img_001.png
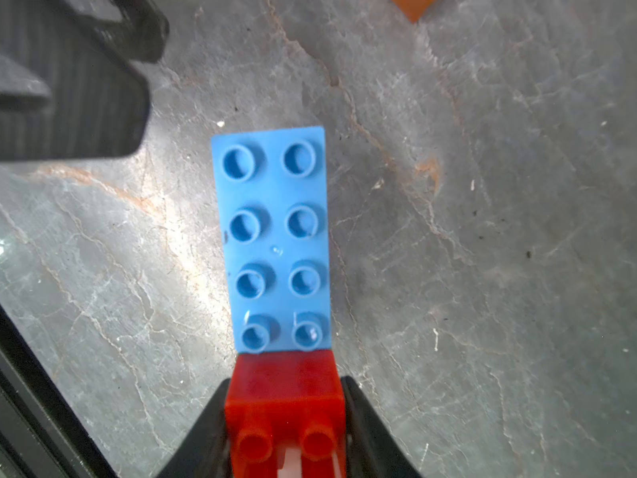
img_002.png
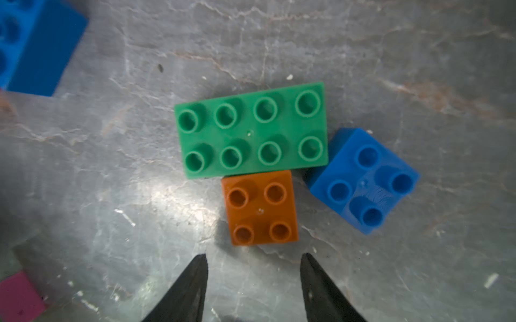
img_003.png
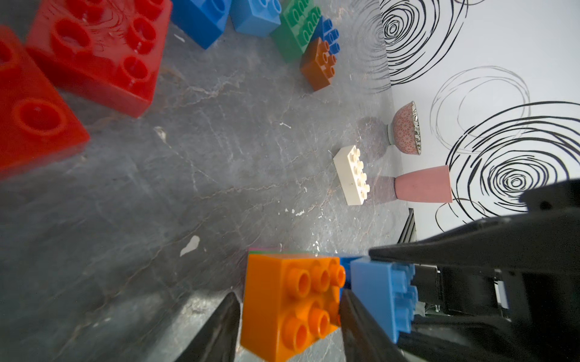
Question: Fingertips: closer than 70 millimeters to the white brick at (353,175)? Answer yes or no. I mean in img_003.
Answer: no

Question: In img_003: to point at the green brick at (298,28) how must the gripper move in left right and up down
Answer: The sideways and vertical offset from the gripper's axis to the green brick at (298,28) is 9 millimeters to the right and 121 millimeters up.

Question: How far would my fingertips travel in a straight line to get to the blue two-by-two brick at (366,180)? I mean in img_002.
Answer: From the end effector fingertips to the blue two-by-two brick at (366,180) it is 66 millimeters.

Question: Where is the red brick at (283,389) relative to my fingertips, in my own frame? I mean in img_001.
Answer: Your fingertips get to the red brick at (283,389) if you move the hand 1 millimeter to the left, 20 millimeters up and 14 millimeters back.

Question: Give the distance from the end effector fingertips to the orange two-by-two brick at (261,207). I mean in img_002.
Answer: The orange two-by-two brick at (261,207) lies roughly 35 millimeters from the fingertips.

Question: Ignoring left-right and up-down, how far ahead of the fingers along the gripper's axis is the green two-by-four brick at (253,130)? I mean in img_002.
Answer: Ignoring sideways offset, the green two-by-four brick at (253,130) is ahead of the fingertips along the tool axis by 10 millimeters.

